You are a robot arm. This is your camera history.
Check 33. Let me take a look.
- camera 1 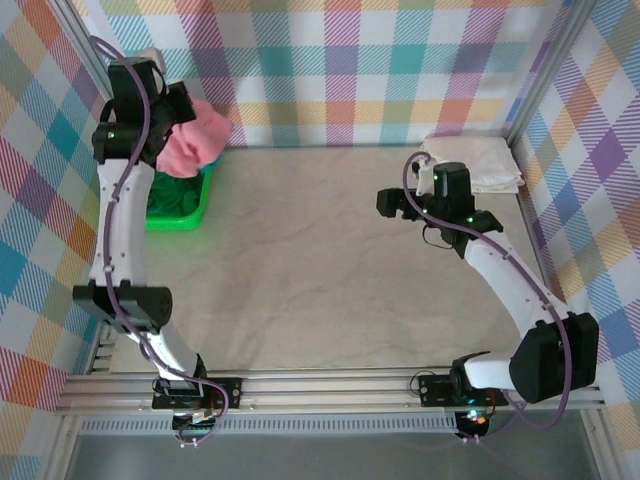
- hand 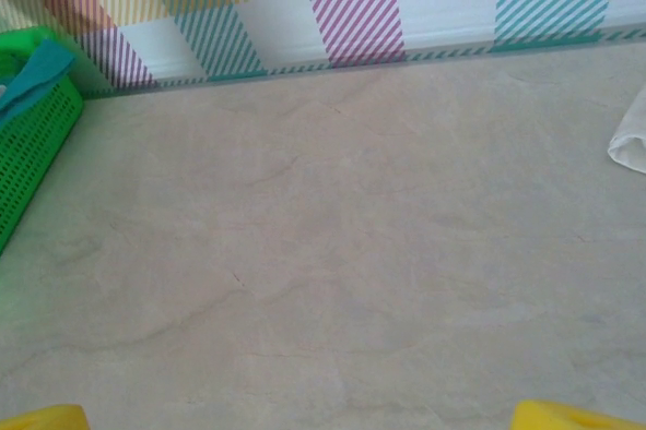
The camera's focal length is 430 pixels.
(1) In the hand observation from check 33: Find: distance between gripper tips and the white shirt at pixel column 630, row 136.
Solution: 0.343 m
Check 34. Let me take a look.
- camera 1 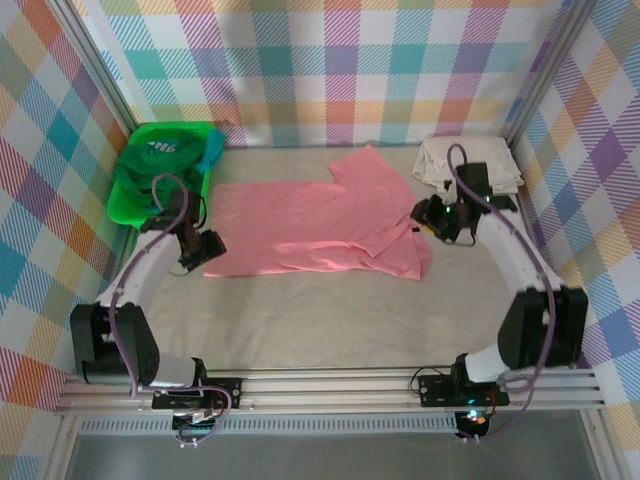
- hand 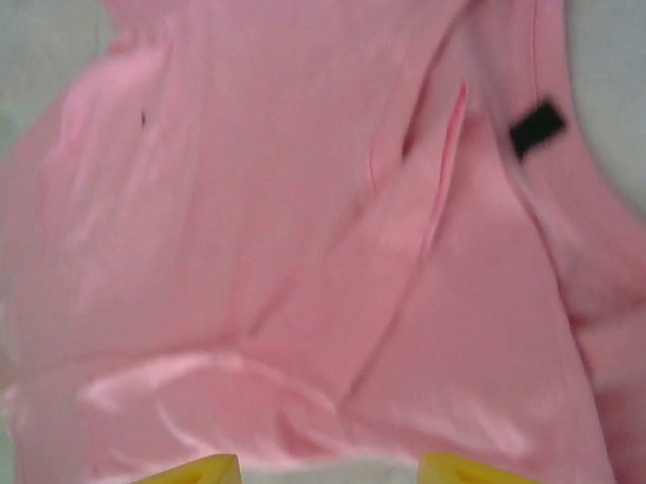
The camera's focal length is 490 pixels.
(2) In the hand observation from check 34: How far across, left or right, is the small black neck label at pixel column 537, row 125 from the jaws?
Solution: right 0.087 m
